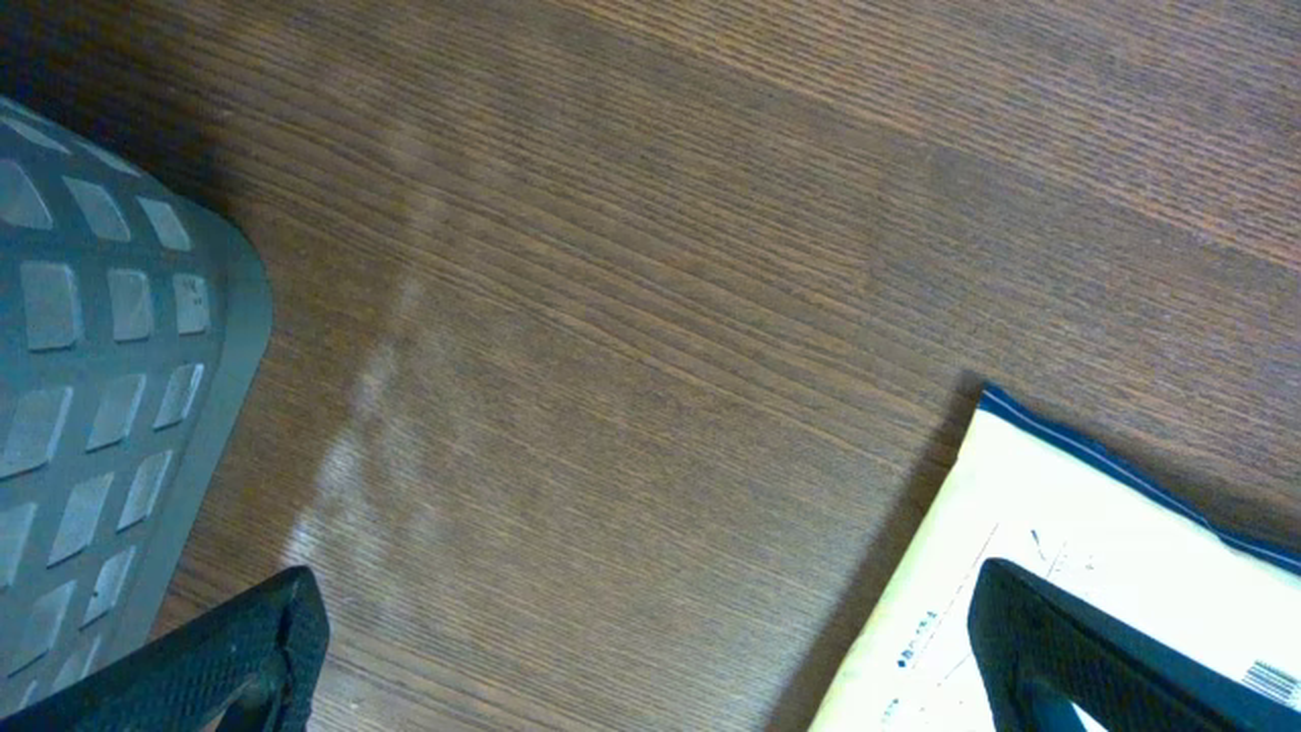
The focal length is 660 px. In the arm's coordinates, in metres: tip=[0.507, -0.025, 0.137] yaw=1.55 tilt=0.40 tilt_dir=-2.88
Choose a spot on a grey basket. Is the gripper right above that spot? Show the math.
Grey basket: pixel (133, 277)
Where the gripper would land: (695, 432)
Gap right in the image ≈ -0.148 m
Gap up in the image ≈ 0.051 m
Image right, in the arm's axes = (cos(yaw), sin(yaw)) = (cos(1.55), sin(1.55)) = (0.021, 1.000)
Image up, in the arm's axes = (-sin(yaw), cos(yaw)) = (-1.000, 0.021)
Move = gap right · image right + gap up · image up = -0.148 · (0.021, 1.000) + 0.051 · (-1.000, 0.021) = (-0.054, -0.147) m
New position = tip + move = (0.507, -0.025) + (-0.054, -0.147) = (0.453, -0.172) m
Length of the move = √((-0.054)² + (-0.147)²) = 0.157 m
Lined up (within 0.02 m)? 0.157 ≥ 0.02, so no
